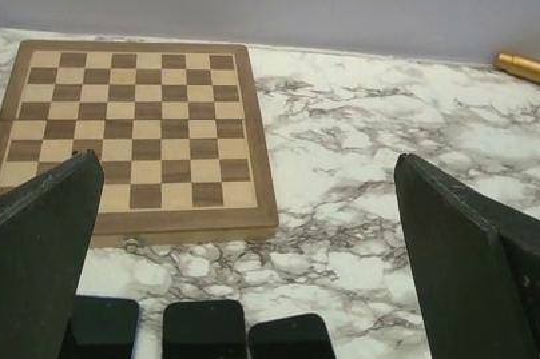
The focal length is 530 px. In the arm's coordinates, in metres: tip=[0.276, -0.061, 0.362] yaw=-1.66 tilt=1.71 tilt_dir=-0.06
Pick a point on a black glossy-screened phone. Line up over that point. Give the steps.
Black glossy-screened phone: pixel (95, 355)
Going straight down, the gripper lands: below the picture
Error right in the picture ≈ -0.085 m
Error up in the picture ≈ 0.077 m
Picture right, in the arm's axes = (cos(yaw), sin(yaw)) = (cos(-1.66), sin(-1.66)) = (-0.089, -0.996)
Picture up, in the arm's axes = (-sin(yaw), cos(yaw)) = (0.996, -0.089)
Move = error right · picture right + error up · picture up = -0.085 · (-0.089, -0.996) + 0.077 · (0.996, -0.089) = (0.084, 0.078) m
New position = tip + move = (0.276, -0.061) + (0.084, 0.078) = (0.360, 0.017) m
Length of the move = √(0.084² + 0.078²) = 0.115 m
Lined up to begin with (within 0.02 m)? 0.115 ≥ 0.02, so no
